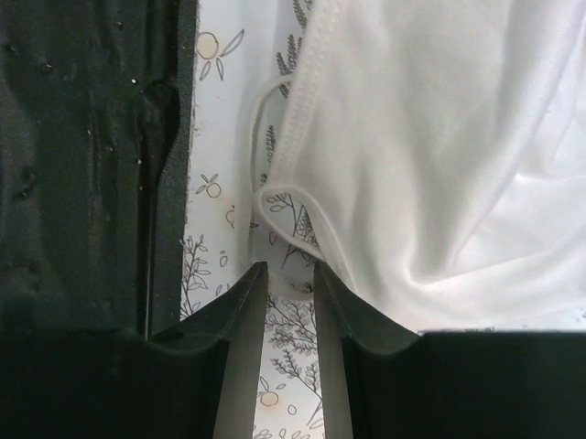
In the comparison between the point at column 37, row 154 and the point at column 90, row 312, the closer to the camera is the point at column 37, row 154.
In the comparison between the point at column 302, row 333 and the point at column 445, row 390, the closer to the camera is the point at column 445, row 390.
In the comparison between the point at column 271, row 78 and the point at column 211, row 273, the closer to the camera is the point at column 271, row 78.
